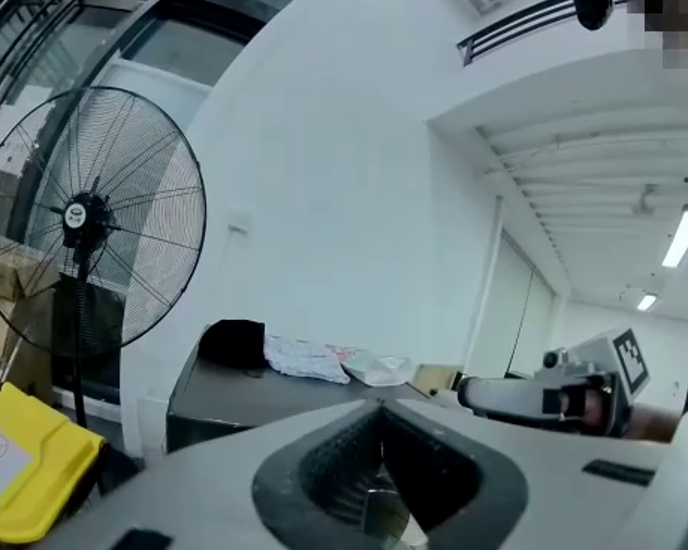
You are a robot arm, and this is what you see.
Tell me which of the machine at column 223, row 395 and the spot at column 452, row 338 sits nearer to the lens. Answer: The machine at column 223, row 395
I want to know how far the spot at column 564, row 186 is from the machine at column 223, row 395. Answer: 2.8 m
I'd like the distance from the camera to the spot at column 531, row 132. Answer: 1.3 m
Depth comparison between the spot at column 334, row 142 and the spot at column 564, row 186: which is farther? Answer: The spot at column 564, row 186
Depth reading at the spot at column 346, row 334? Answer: 1.2 m
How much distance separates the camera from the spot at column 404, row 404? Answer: 0.1 m
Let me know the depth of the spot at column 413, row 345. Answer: 1.5 m
